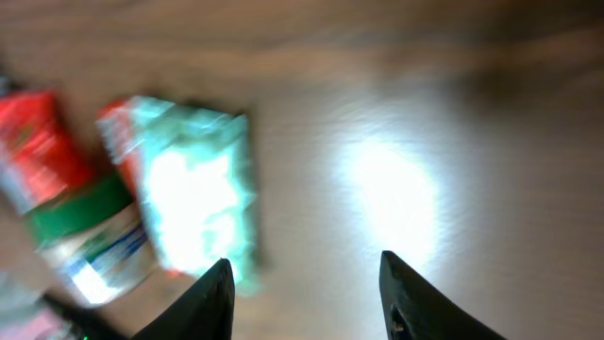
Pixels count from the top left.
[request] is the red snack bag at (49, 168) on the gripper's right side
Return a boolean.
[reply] False
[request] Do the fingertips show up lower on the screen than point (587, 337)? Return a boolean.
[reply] False.
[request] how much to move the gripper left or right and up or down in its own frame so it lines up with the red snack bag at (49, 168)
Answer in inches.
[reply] Left 8.3 in, down 1.3 in.
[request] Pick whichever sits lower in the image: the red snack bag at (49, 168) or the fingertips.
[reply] The fingertips.
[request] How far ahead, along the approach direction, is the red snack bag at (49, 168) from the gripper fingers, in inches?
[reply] 6.2 in.
